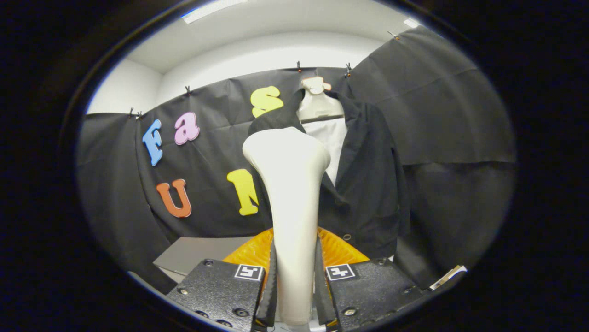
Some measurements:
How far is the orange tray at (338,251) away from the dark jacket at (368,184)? It comes to 31.5 cm.
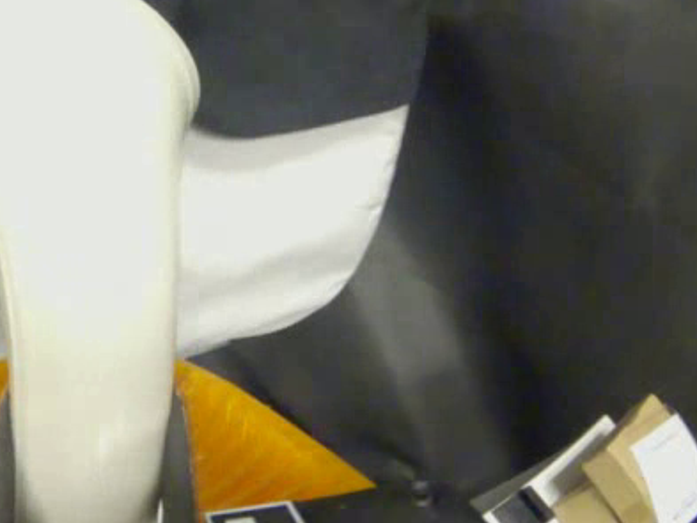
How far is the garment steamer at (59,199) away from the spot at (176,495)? It comes to 7.2 cm.
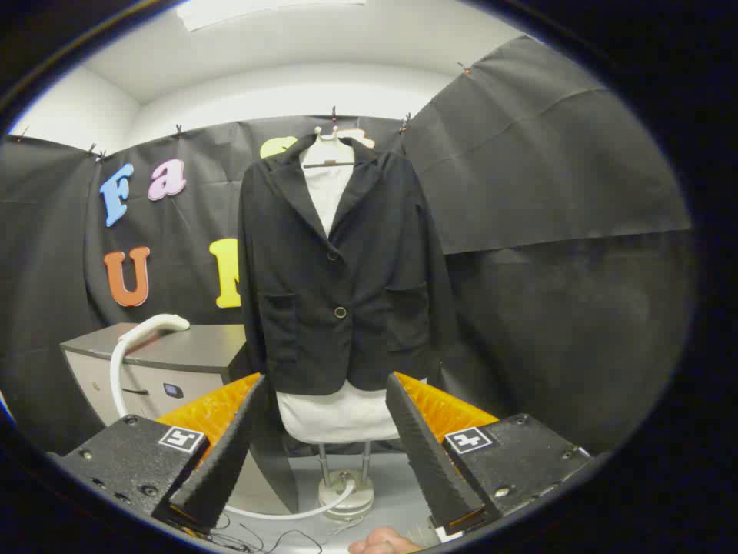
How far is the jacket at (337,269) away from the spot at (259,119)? It comes to 100.2 cm.
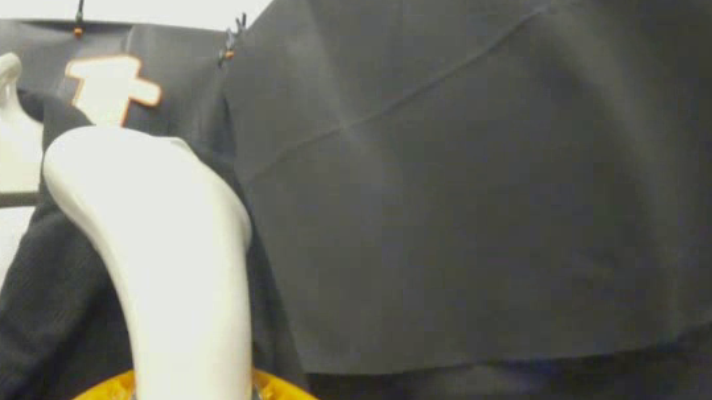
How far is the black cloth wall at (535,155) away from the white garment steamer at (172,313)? It comes to 39.7 cm.
